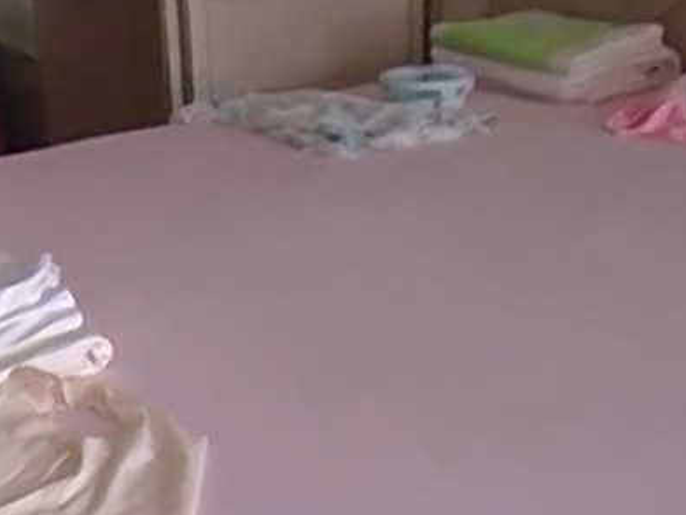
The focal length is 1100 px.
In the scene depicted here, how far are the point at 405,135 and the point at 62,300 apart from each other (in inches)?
35.32

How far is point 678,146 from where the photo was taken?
6.265 ft

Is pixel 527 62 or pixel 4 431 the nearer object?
pixel 4 431

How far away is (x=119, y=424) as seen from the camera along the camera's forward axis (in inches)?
36.87

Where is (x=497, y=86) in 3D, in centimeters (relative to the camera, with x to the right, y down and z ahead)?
(31.3, -34.6, 226.1)

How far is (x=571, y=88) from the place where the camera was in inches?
83.36

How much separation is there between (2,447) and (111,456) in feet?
0.31

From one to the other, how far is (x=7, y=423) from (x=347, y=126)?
40.47 inches

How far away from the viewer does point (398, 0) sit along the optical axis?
2.75 m

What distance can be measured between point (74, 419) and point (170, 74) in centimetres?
165.6

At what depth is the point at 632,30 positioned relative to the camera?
2235mm

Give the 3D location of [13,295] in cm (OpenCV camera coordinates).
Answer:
(-31.4, 3.6, 103.3)

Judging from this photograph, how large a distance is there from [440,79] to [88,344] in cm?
123.3

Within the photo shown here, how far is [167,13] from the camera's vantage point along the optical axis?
8.160ft

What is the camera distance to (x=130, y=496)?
0.85m

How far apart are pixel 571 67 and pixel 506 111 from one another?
14.5cm

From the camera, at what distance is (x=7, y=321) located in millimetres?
1030

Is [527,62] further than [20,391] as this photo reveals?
Yes

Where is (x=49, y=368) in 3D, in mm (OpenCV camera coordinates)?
(-274, 104, 1016)

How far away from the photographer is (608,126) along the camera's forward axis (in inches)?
80.59
